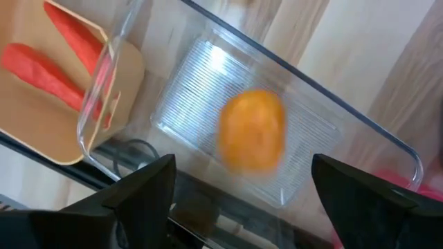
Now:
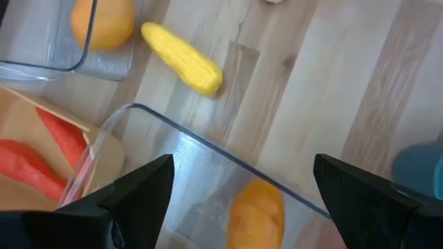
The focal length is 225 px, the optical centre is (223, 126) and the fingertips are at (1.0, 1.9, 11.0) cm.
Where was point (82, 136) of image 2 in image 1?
[96, 39]
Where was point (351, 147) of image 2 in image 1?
[402, 66]
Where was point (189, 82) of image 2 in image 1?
out of view
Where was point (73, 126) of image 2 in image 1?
[86, 27]
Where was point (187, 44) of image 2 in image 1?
out of view
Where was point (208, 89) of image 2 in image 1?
out of view
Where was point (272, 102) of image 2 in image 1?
[314, 11]
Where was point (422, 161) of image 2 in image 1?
out of view
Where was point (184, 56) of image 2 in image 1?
out of view
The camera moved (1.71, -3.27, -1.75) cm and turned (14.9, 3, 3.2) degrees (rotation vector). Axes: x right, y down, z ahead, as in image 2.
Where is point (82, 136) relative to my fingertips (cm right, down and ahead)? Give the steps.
Same point in image 1: (96, 39)
Lens distortion: small
Without the rotation = (96, 39) rotated by (-14.9, -3, -3.2) degrees = (85, 107)
Disparity in y = 107 - 136 = -29 px
Pixels from centre = 107 - 126 = -19 px
Depth = (focal length × move down - pixels from centre × move ahead) / disparity = (225 × (-3.27) - (-19) × (-1.75)) / (-29) = (-735.75 - 33.25) / (-29) = -769 / (-29) = 26.5 cm
Right of the camera ≈ -16.9 cm
Down from the camera ≈ 1.1 cm
Offset = (right, down, depth) - fingertips = (-16.9, 1.1, 26.5) - (1.0, 1.9, 11.0) = (-17.9, -0.8, 15.5) cm
Between the fingers? no
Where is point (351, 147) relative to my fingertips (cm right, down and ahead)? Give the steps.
Same point in image 1: (402, 66)
Lens distortion: small
Without the rotation = (402, 66) rotated by (-14.9, -3, -3.2) degrees = (376, 118)
Disparity in y = 118 - 147 = -29 px
Pixels from centre = 118 - 126 = -8 px
Depth = (focal length × move down - pixels from centre × move ahead) / disparity = (225 × (-3.27) - (-8) × (-1.75)) / (-29) = (-735.75 - 14) / (-29) = -749.75 / (-29) = 25.9 cm
Right of the camera = (x - centre x) × depth / focal length = (351 - 223) × 25.9 / 225 = 14.7 cm
Down from the camera = (y - centre y) × depth / focal length = (147 - 126) × 25.9 / 225 = 2.4 cm
Offset = (right, down, depth) - fingertips = (14.7, 2.4, 25.9) - (1.0, 1.9, 11.0) = (13.7, 0.5, 14.9) cm
Between the fingers? no
